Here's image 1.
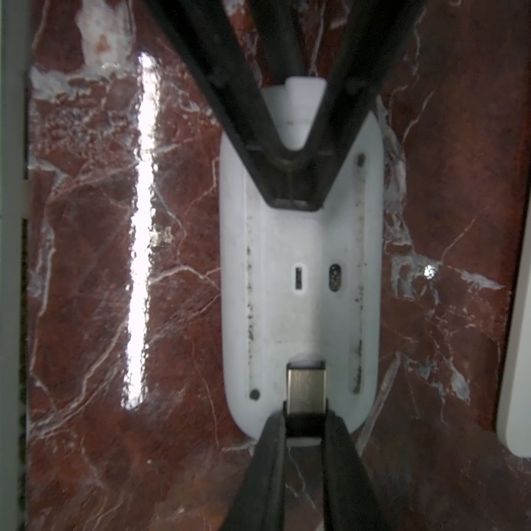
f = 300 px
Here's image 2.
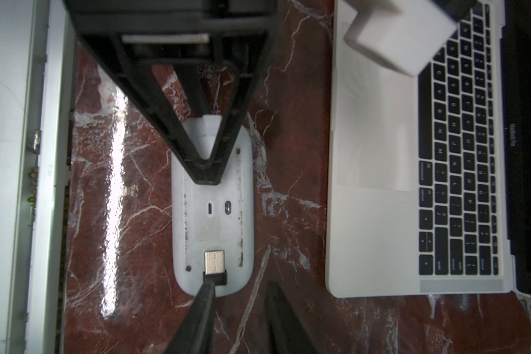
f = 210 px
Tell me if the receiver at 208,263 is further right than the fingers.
No.

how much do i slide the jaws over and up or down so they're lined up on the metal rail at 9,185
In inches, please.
Correction is 5.7 in to the left and 1.0 in up.

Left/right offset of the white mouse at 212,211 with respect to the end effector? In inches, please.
Close to 0.7 in to the left.

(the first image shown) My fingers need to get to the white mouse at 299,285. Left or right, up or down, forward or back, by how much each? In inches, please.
Should be 0.1 in to the left, 1.6 in up and 0.7 in forward.

